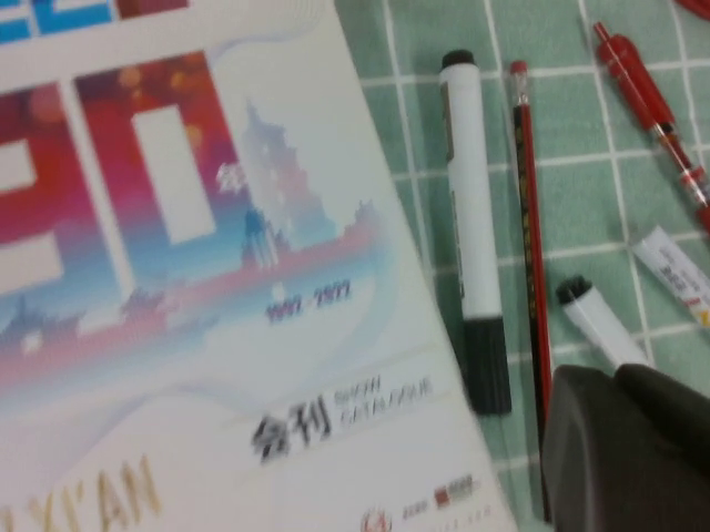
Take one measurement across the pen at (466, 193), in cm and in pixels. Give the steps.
True size: about 14.4 cm
Endpoints: (453, 51), (488, 413)
Apparent size = sqrt((488 - 453)^2 + (413 - 51)^2) = 364 px
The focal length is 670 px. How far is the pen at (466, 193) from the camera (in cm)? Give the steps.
Distance from the camera = focal length * true size / apparent size = 670 * 14.4 / 364 = 26.5 cm
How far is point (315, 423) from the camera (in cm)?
22.9
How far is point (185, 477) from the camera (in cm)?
21.7
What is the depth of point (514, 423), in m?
0.264
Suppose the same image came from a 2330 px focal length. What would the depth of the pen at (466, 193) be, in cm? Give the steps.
Distance from the camera = focal length * true size / apparent size = 2330 * 14.4 / 364 = 92.2 cm
